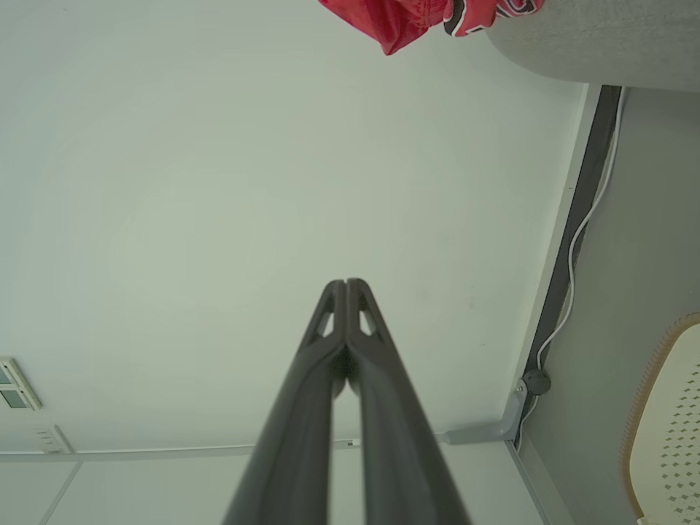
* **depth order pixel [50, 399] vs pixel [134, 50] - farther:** pixel [50, 399]
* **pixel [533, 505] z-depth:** 73.4 centimeters
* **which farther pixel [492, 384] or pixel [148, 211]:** pixel [492, 384]
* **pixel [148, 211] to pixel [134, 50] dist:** 23.0 centimeters
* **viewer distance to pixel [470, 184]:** 60.8 centimeters
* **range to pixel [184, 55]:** 47.0 centimeters
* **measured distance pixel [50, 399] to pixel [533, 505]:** 104.3 centimeters
